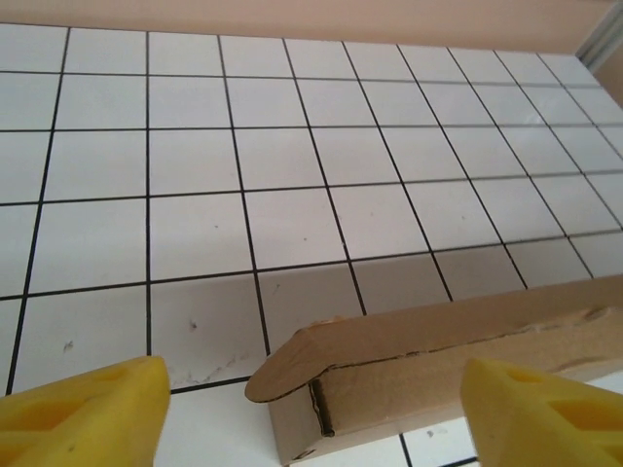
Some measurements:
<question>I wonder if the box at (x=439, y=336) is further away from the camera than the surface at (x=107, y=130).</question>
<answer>no</answer>
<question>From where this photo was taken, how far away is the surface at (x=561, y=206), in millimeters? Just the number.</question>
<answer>515</answer>
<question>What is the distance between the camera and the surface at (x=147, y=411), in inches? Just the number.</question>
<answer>3.3</answer>
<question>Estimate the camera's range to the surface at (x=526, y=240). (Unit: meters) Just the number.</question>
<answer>0.471</answer>
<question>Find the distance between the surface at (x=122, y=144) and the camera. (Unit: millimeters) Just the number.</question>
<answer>434</answer>
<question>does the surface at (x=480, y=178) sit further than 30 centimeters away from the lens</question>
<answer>yes</answer>
